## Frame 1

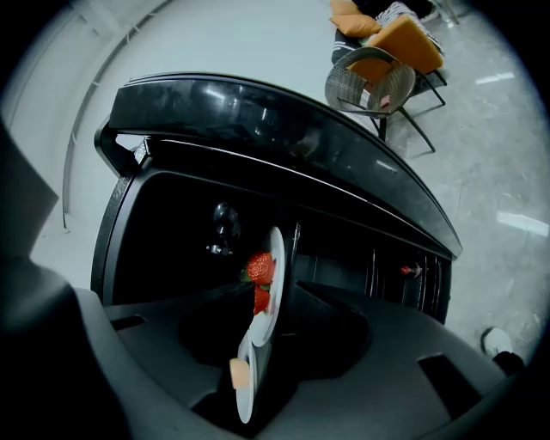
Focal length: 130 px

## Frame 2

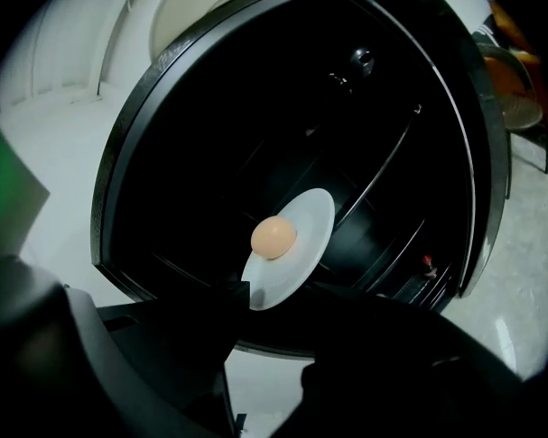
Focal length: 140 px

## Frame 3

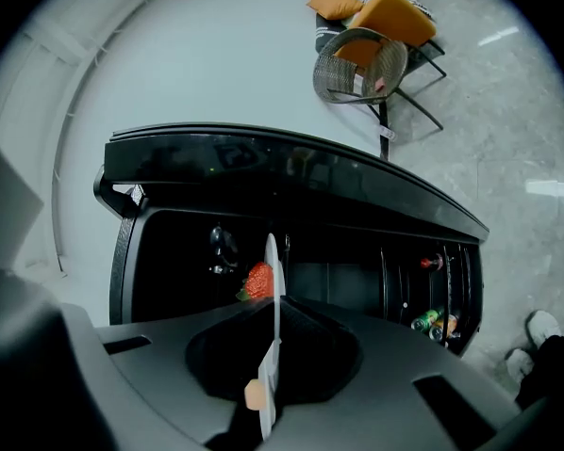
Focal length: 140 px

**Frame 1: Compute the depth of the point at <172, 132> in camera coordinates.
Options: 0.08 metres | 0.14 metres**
0.08 metres

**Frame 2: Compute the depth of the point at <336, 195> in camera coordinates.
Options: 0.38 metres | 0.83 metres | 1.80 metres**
0.38 metres

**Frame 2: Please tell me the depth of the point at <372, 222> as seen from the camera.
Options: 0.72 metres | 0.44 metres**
0.44 metres

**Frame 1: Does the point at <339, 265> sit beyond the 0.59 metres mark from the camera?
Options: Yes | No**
No

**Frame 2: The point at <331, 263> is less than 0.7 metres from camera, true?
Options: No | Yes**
Yes

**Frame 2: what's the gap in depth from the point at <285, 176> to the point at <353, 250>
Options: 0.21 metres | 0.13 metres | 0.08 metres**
0.13 metres

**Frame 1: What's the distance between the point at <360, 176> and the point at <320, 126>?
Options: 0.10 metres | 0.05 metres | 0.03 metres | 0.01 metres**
0.05 metres

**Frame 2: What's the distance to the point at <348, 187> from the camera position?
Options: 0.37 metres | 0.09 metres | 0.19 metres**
0.37 metres

